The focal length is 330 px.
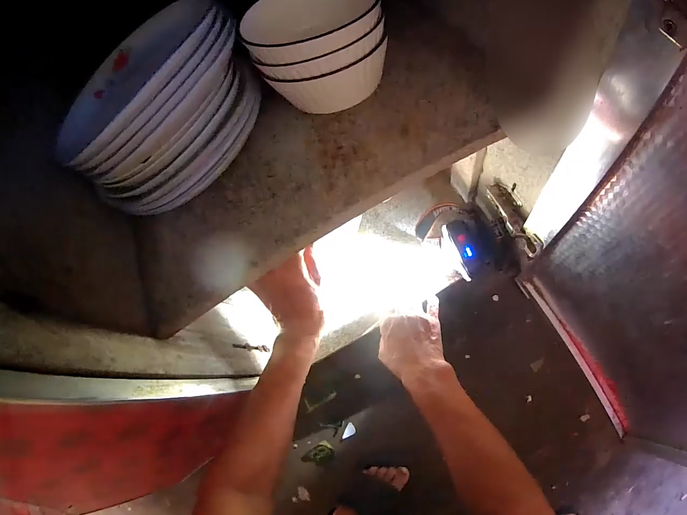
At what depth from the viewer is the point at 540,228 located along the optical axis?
0.34 meters

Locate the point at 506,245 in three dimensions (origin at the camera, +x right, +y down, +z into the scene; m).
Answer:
(0.247, -0.021, 0.459)

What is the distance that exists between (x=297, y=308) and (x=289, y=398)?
0.10 metres

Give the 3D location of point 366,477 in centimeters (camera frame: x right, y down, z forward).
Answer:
(3.2, 41.4, 51.9)

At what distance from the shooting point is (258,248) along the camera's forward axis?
9.77 inches

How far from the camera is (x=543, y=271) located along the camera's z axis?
0.42 m

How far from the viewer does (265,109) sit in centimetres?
31.7

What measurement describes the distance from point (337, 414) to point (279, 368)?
0.30 metres

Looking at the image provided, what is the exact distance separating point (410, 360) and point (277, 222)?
23.1 centimetres

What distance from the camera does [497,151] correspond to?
1.208ft

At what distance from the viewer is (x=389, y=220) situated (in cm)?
54.9

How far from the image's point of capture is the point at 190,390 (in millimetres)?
263

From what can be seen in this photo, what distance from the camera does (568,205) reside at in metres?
0.27

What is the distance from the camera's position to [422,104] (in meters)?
0.26

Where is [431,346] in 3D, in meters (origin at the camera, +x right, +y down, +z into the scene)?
(0.106, 0.109, 0.381)
